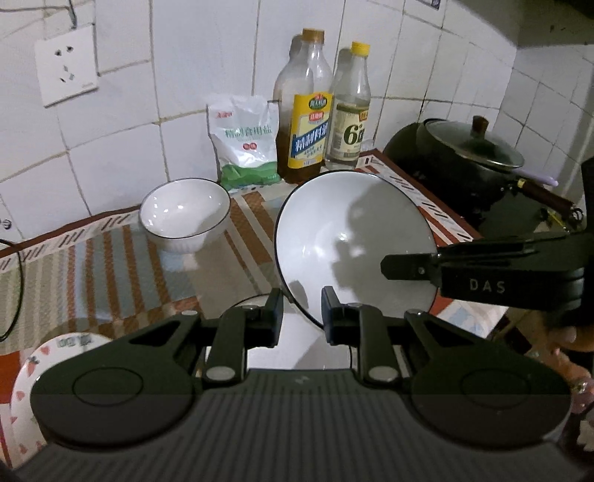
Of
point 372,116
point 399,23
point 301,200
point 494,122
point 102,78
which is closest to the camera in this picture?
point 301,200

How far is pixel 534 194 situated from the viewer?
38.5cm

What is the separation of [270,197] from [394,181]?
0.848 feet

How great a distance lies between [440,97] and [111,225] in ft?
2.660

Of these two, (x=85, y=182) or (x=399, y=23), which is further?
(x=399, y=23)

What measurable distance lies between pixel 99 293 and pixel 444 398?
36.8 cm

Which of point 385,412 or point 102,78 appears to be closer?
point 385,412

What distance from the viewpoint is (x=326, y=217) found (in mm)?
203

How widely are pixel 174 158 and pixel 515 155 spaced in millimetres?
681

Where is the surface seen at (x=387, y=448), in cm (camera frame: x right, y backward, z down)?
(1.6, -3.6, 4.0)

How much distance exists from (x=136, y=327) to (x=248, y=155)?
0.297m

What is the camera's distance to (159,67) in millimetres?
293

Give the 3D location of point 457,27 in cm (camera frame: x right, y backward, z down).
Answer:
(40.4, -47.8, -51.6)

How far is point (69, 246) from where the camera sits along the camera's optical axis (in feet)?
1.039

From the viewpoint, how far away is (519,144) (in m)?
0.838

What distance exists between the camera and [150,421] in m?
0.040

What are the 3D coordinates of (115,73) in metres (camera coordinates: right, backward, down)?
(-0.243, -0.262, -0.205)

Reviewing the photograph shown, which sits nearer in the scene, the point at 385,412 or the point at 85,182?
the point at 385,412

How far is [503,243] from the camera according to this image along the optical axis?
0.163m

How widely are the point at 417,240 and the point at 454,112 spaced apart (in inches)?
29.16

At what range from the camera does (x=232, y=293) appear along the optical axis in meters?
0.310

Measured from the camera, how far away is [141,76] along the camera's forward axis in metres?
0.287

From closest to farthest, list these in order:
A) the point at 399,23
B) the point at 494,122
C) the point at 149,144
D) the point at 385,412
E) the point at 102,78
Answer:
the point at 385,412 → the point at 102,78 → the point at 149,144 → the point at 399,23 → the point at 494,122
